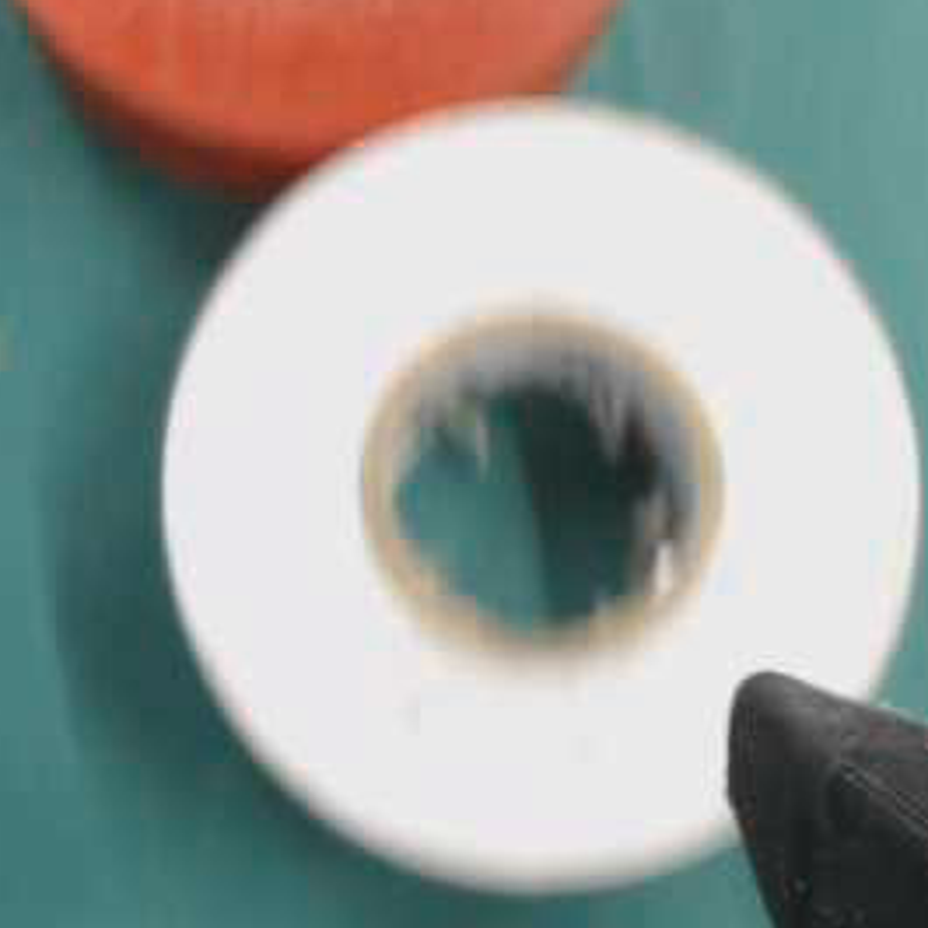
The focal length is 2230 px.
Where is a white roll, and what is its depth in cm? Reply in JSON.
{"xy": [506, 246], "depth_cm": 22.5}
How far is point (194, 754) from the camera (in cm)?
23.6
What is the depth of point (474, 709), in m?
0.218
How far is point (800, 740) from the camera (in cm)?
13.8
